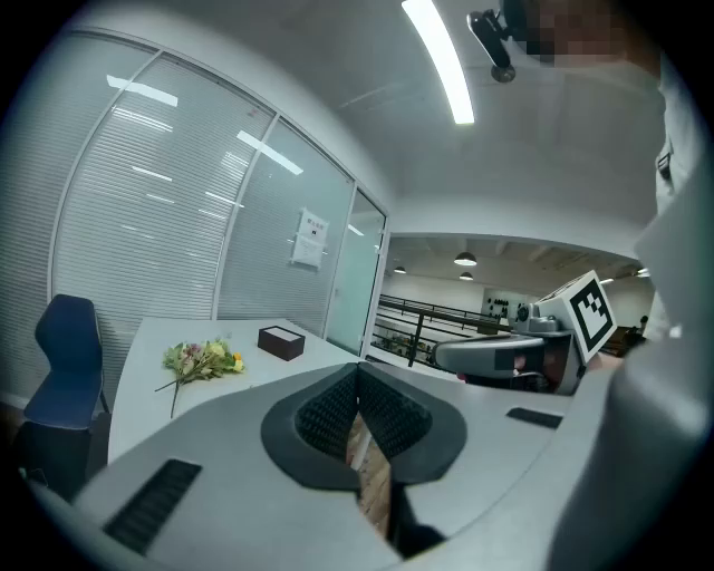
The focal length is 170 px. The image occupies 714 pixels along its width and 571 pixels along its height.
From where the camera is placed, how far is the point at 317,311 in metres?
1.696

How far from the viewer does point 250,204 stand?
100.7cm

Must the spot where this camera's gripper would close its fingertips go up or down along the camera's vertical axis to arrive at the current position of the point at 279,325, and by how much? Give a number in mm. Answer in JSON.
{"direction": "down", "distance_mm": 250}

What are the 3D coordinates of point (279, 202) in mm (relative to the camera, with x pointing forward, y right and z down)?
(1181, -603, -642)

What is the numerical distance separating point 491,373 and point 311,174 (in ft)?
5.727

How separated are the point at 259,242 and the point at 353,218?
4.059ft

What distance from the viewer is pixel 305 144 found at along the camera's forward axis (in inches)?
48.77

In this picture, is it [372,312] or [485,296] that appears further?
[485,296]

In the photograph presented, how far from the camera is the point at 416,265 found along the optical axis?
5038 millimetres

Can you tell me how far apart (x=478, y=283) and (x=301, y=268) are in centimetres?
547.9

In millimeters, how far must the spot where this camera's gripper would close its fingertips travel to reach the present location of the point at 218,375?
629

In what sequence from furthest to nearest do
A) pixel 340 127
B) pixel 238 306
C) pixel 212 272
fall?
pixel 340 127 > pixel 238 306 > pixel 212 272

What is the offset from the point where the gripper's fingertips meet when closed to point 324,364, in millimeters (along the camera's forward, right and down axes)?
(644, -163, 331)

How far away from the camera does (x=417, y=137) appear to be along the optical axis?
6.410 ft

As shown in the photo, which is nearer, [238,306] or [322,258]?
[238,306]

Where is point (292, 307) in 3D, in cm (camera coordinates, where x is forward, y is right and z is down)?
(144.0, -56.6, 20.8)

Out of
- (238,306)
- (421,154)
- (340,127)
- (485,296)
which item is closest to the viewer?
(238,306)

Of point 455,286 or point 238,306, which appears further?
point 455,286

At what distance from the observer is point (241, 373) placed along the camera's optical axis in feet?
1.665

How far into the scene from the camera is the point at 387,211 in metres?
2.574

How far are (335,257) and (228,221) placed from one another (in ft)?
3.543

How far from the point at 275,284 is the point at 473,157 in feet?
10.743

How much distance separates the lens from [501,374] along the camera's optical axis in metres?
0.099

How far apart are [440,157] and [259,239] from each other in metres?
2.912

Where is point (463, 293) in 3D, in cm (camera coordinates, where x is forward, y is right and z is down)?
(495.4, 348.9, 32.3)

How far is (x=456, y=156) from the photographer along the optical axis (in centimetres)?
207.7

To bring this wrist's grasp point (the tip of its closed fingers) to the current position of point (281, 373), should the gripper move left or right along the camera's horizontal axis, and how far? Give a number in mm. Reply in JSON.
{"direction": "left", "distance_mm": 306}
